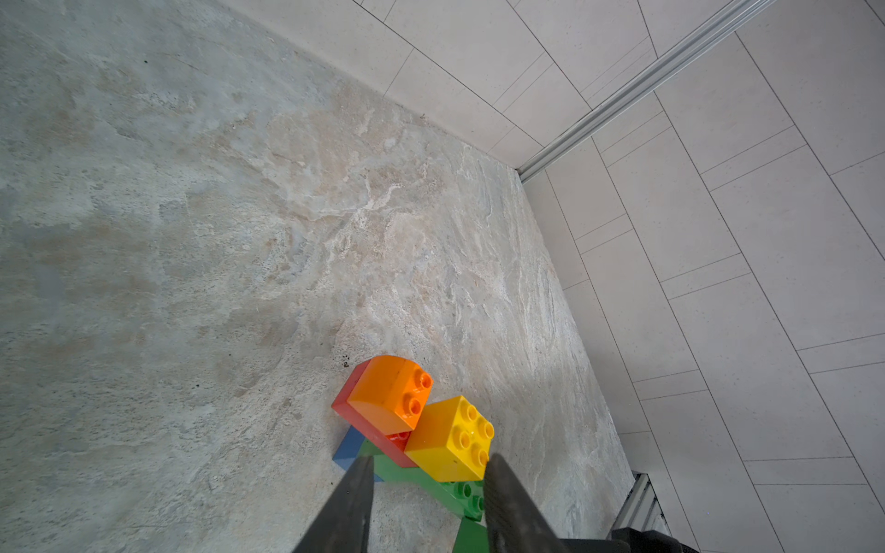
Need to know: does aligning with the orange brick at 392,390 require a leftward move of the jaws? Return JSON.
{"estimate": true}
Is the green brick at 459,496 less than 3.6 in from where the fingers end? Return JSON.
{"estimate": false}
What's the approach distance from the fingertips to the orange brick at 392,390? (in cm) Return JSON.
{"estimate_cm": 6.4}
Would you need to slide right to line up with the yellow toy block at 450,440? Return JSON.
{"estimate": true}
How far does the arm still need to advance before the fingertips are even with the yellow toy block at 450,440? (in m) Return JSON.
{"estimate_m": 0.052}
